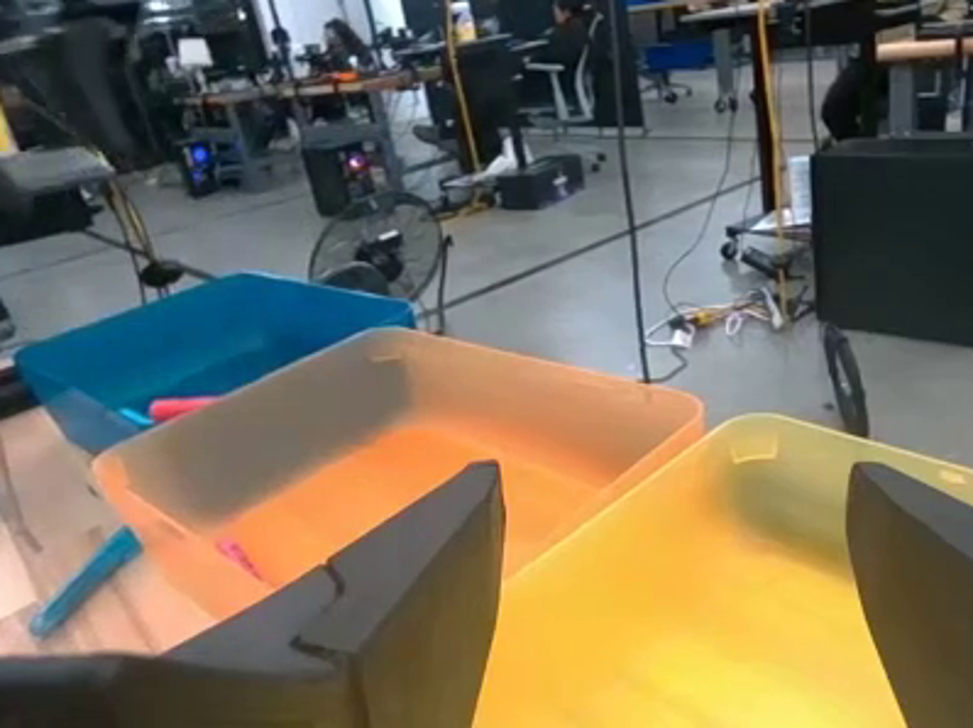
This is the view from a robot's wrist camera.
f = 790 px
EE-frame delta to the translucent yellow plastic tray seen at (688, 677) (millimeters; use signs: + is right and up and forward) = 20, -160, 141
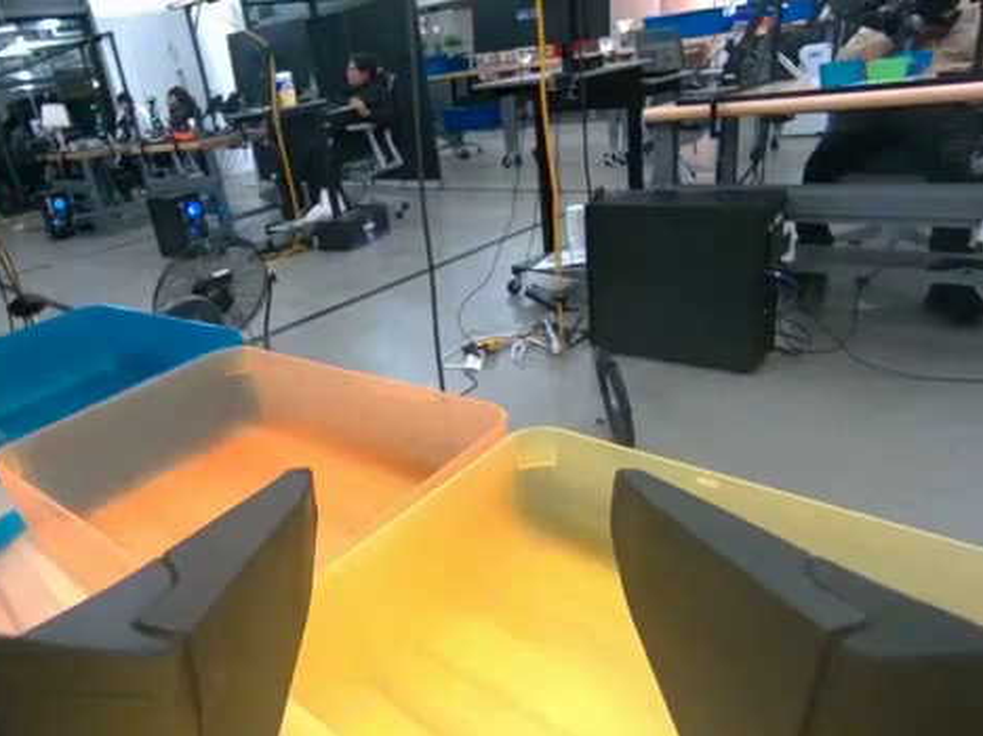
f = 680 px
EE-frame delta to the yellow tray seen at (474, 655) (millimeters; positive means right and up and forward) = 20, -160, 141
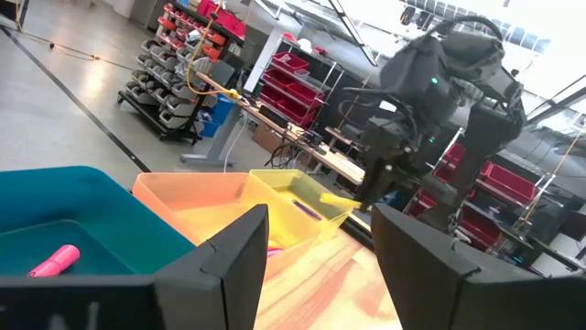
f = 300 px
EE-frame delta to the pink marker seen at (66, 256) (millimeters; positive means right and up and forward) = -218, -111, 125
